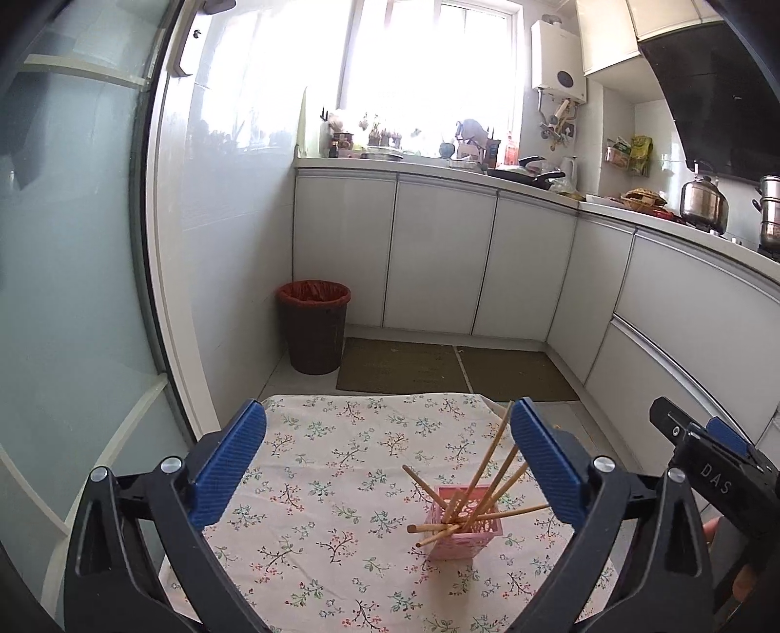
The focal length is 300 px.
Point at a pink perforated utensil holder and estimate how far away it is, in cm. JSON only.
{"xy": [463, 528], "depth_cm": 28.8}
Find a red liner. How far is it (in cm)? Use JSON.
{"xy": [315, 291], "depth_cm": 116.5}
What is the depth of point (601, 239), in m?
0.931
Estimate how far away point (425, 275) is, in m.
1.221
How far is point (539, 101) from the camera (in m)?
1.263
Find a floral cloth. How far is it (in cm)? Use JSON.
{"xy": [317, 487], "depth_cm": 40.3}
